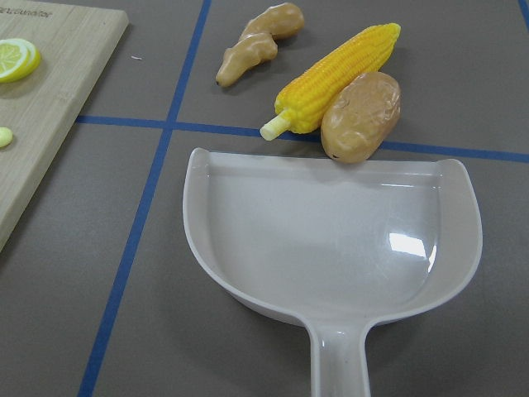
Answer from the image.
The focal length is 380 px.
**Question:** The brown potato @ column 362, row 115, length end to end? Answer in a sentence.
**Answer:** Tip to tip, the brown potato @ column 362, row 115 measures about 8.8 centimeters.

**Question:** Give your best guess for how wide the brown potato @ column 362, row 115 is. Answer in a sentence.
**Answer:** Side to side, the width of the brown potato @ column 362, row 115 is about 5.5 centimeters.

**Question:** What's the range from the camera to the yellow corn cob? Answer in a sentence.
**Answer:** Relative to the camera, the yellow corn cob sits at a depth of 33.8 centimeters.

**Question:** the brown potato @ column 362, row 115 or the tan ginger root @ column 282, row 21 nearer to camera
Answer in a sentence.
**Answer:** In the depth comparison of the brown potato @ column 362, row 115 and the tan ginger root @ column 282, row 21, the closer one is the brown potato.

